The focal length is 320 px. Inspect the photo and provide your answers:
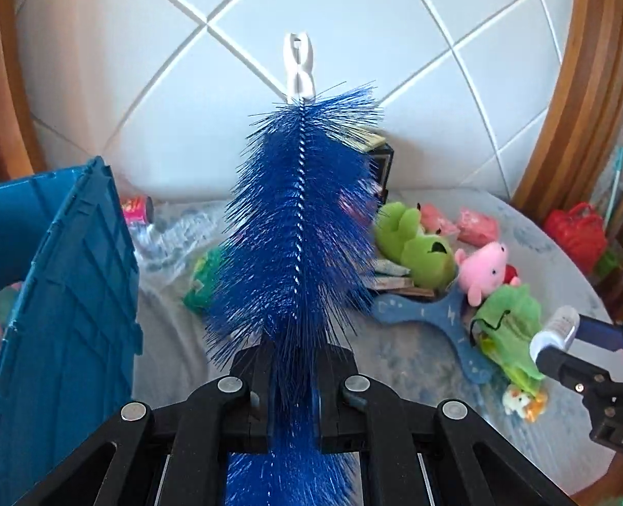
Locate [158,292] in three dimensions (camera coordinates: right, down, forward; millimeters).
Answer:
(-286, 78, 542)

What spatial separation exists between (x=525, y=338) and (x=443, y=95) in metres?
0.641

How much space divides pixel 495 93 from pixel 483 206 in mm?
362

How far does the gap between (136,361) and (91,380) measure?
24.5cm

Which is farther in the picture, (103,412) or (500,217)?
(500,217)

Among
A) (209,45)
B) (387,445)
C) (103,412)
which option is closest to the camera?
(387,445)

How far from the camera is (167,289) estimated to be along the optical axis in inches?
21.83

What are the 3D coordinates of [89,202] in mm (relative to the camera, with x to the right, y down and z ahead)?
(-242, -53, 281)

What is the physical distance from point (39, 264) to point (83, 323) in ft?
0.228

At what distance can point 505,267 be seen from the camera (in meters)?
0.538

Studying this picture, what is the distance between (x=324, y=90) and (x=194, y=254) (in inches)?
18.59

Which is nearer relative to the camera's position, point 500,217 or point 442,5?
point 442,5

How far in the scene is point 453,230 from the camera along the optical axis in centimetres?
70.7

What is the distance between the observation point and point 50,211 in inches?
13.31

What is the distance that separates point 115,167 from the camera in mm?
660

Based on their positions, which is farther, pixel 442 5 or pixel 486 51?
pixel 486 51

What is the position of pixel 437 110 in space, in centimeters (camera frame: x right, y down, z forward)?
(35.5, -38.8, 76.5)

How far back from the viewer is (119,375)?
0.938ft

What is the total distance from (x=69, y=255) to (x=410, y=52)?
790mm

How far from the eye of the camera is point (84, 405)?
7.81 inches

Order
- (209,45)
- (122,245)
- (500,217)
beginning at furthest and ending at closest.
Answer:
(500,217), (209,45), (122,245)

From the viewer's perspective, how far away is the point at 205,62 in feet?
1.824

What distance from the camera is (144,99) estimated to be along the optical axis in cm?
57.1
